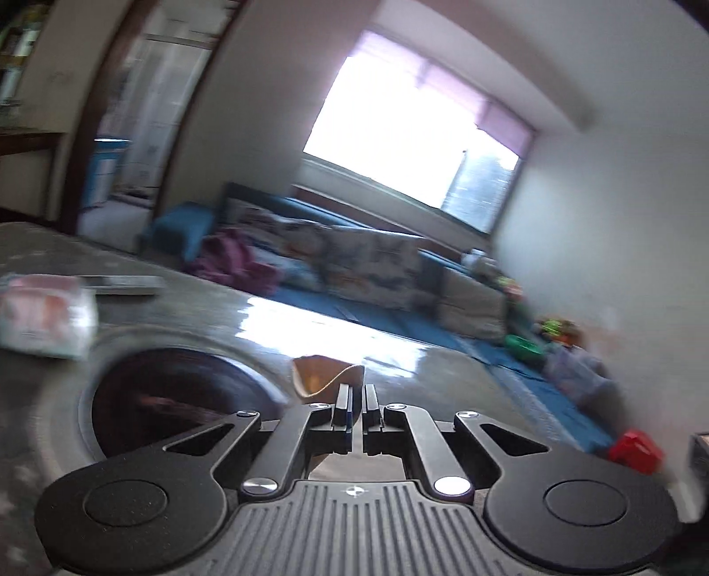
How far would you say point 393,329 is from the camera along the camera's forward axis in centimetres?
169.5

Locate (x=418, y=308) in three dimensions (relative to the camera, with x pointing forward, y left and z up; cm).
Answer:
(218.9, -42.4, 2.5)

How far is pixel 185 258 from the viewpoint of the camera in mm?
1097

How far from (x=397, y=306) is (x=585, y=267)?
1.496m

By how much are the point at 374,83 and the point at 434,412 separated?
107.87 inches

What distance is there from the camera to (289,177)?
1855mm

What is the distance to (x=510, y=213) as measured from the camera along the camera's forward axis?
290.5 centimetres

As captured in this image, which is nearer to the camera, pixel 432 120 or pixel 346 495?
pixel 346 495

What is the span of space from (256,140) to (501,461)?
2.031 m

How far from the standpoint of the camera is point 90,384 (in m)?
0.253

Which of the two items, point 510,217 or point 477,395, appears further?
point 510,217

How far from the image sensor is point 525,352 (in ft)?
6.493

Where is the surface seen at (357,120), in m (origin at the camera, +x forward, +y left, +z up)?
(2.414, -0.013, 1.593)

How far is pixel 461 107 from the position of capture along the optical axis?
2488 mm

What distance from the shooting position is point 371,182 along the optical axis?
2.584 metres

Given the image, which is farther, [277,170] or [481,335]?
[481,335]

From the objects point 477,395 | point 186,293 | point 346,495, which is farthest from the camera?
point 477,395

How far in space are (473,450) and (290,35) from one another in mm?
2186

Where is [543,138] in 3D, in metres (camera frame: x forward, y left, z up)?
(2.548, -1.874, 1.733)

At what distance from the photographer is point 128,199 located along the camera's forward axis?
293.6cm

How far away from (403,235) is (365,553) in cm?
202.6

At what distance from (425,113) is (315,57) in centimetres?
130.8

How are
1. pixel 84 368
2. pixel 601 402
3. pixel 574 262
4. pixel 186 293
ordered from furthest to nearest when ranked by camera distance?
1. pixel 574 262
2. pixel 601 402
3. pixel 186 293
4. pixel 84 368
